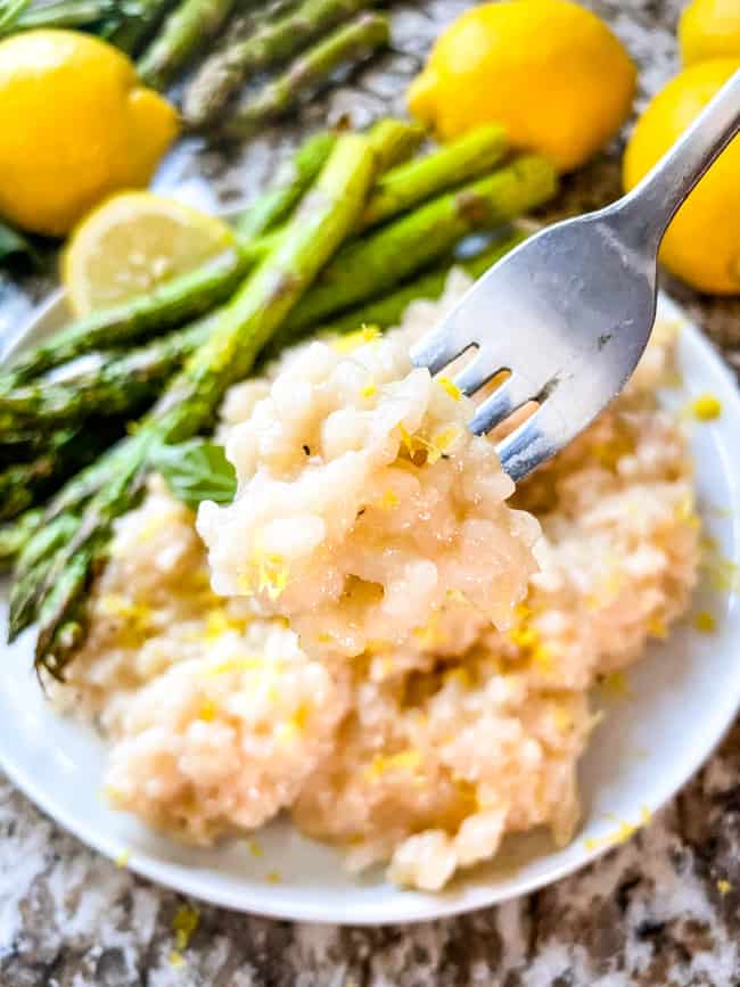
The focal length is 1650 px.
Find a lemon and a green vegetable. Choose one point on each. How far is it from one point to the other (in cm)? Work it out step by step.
Lemon: at (137, 247), depth ≈ 49.3 cm
Green vegetable: at (182, 409), depth ≈ 45.7 cm
Difference across the image ≈ 5.3 cm
Depth difference = 49.3 - 45.7 = 3.6 cm
Straight-line distance = √(difference across the image² + depth difference²) = √(5.3² + 3.6²) = 6.4 cm
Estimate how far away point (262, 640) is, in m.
0.426
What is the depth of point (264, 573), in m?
0.321
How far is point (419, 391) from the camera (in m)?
0.323
